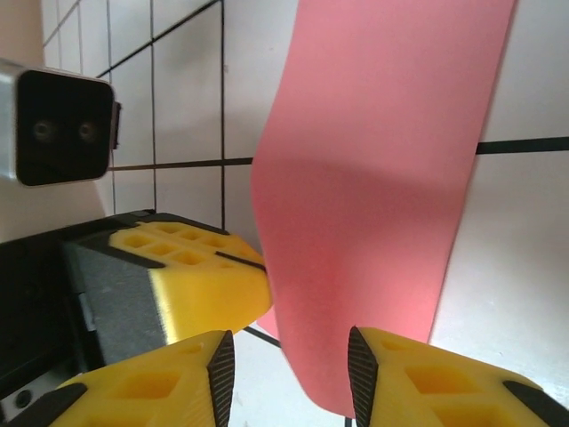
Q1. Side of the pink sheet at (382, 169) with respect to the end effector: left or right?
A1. right

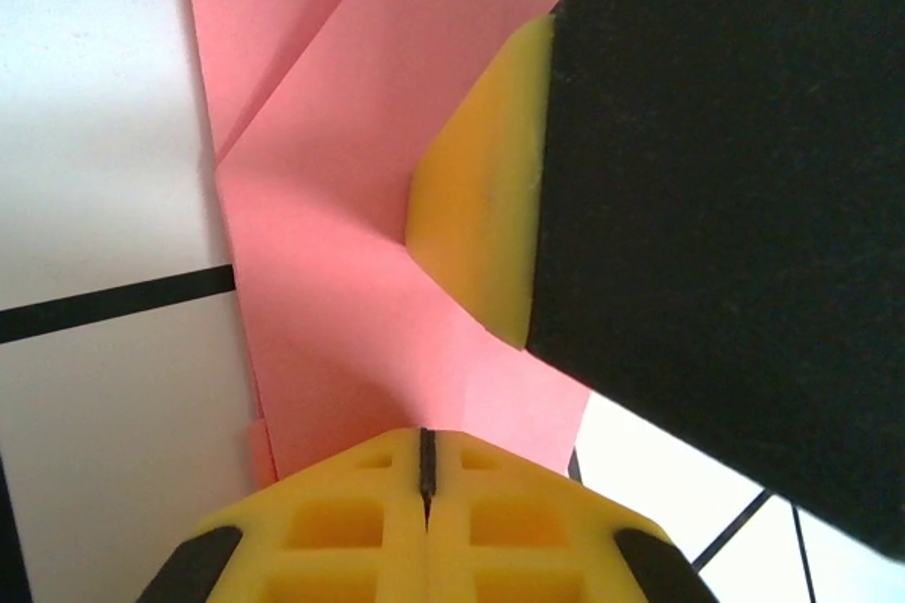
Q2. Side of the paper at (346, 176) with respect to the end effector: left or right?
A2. left

